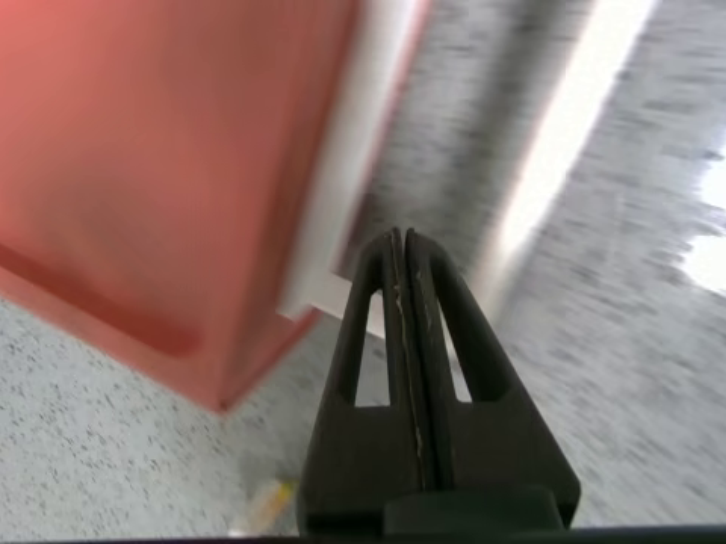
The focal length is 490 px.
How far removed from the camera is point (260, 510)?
0.210 m

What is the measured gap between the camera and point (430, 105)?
160 millimetres

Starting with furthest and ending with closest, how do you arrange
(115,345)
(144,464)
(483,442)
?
(144,464), (115,345), (483,442)

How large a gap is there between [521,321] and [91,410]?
227 mm

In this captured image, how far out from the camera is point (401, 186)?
0.563 ft

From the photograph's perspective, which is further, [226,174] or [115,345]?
[115,345]

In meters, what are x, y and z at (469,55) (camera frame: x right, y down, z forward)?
(0.033, -0.068, 0.152)

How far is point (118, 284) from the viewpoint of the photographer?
0.128 m

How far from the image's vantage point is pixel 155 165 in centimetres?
11.4

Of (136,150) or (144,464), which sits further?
(144,464)

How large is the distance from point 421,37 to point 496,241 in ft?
0.232

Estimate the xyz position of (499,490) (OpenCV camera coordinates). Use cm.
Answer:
(1.7, 2.7, 6.1)

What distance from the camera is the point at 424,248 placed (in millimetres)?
107

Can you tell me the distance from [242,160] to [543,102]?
0.321 feet

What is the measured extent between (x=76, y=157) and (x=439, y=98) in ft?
0.352

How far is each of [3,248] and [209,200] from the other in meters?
0.077

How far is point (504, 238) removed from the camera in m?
0.166

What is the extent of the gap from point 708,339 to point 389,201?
0.371ft

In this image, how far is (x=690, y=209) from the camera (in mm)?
146

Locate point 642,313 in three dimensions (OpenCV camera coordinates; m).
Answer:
(0.091, 0.014, 0.159)

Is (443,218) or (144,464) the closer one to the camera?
(443,218)

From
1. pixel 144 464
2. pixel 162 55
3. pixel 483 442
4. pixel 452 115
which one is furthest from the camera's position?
pixel 144 464

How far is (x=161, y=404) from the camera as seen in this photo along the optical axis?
0.243 meters
